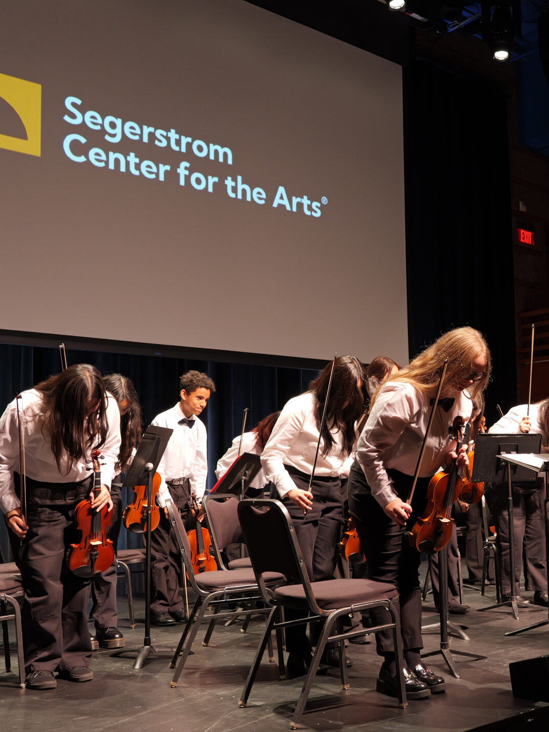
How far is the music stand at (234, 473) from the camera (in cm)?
460.9
